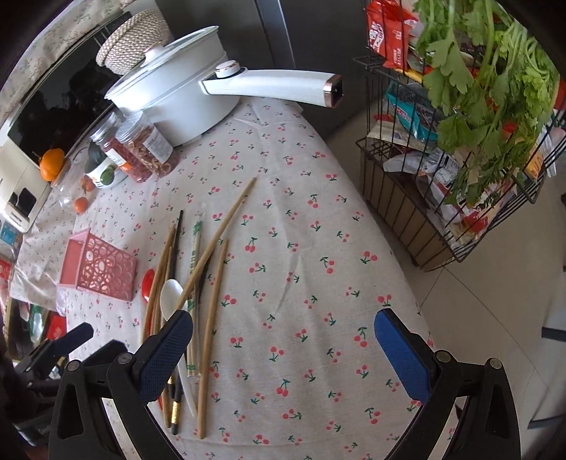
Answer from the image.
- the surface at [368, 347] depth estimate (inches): 6.7
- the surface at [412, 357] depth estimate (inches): 2.6
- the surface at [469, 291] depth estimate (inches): 16.8
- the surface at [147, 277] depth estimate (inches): 9.8
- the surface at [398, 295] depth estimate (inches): 7.2
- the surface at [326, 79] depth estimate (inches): 6.9
